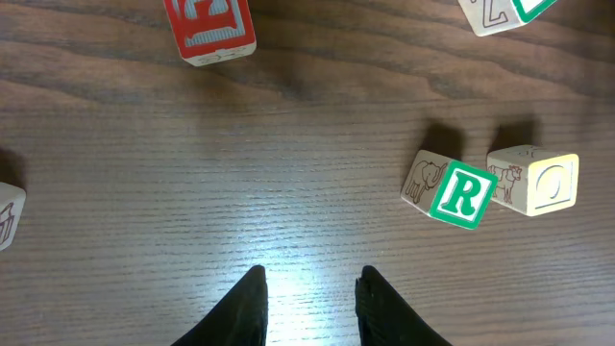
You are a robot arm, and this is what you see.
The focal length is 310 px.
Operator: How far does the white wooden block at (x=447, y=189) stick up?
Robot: It's 3.0 centimetres tall.
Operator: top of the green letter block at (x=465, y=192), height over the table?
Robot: It reaches 3.0 centimetres.
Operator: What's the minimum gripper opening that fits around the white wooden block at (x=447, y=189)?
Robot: Around 2.9 centimetres across.
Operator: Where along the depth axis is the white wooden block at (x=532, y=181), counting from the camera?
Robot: Close to 15.7 centimetres.
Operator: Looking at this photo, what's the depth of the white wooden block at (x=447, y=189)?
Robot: 14.9 centimetres, roughly.
